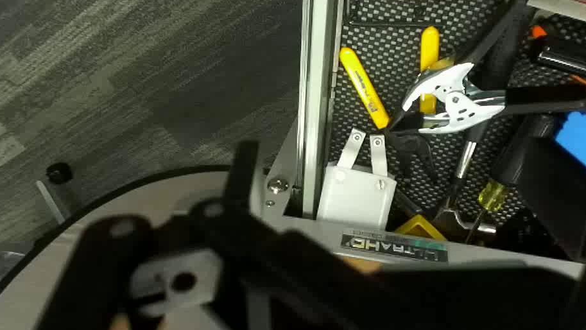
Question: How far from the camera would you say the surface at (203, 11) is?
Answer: approx. 122.4 centimetres

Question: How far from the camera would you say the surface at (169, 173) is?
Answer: approx. 138.2 centimetres

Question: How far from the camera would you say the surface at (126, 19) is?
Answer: approx. 129.3 centimetres

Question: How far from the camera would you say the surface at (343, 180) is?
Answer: approx. 44.4 centimetres

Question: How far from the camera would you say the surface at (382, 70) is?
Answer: approx. 40.0 centimetres

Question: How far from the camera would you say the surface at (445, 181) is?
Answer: approx. 43.8 centimetres

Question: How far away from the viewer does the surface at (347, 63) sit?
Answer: approx. 39.9 centimetres

